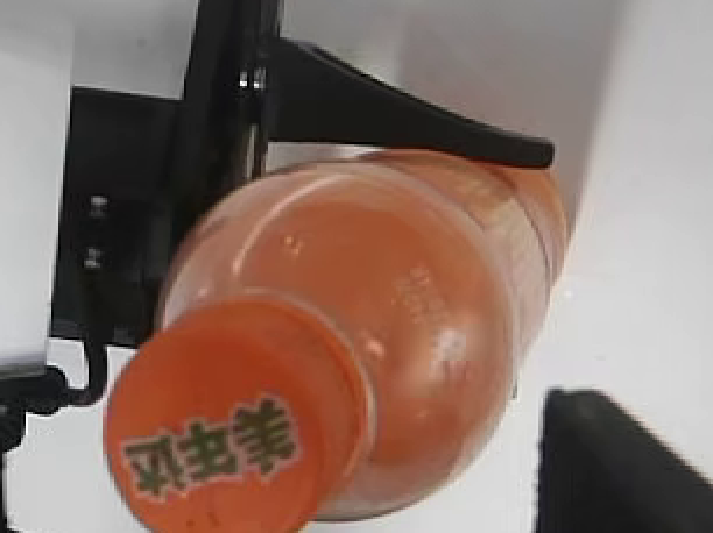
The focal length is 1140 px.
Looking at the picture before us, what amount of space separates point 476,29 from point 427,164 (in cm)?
11.6

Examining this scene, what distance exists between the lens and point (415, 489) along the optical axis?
0.176 metres

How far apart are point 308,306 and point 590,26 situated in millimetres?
218

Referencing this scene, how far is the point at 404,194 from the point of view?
0.604 ft

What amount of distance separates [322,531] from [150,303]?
149 mm

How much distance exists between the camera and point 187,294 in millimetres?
178

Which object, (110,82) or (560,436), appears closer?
(560,436)

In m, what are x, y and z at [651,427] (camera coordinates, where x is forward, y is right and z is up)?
(0.360, 0.090, -0.049)

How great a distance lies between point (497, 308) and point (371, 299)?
0.030 metres

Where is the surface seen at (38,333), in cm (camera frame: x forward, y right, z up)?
(21.8, -6.1, -1.3)

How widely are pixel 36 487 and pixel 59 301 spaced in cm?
16.9

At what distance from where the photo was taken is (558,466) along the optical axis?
0.367 feet

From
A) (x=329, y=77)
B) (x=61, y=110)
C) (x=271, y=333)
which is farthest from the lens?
(x=329, y=77)

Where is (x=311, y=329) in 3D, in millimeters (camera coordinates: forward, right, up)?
(143, -6, -8)

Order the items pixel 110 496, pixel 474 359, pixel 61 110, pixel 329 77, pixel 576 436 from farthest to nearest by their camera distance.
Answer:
pixel 110 496 > pixel 329 77 > pixel 61 110 > pixel 474 359 > pixel 576 436

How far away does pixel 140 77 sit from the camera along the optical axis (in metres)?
0.376

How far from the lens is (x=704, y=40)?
1.100 feet

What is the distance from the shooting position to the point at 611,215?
351 millimetres

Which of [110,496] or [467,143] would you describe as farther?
[110,496]

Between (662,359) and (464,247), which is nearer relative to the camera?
(464,247)

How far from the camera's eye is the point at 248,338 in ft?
0.445

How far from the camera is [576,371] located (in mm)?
362
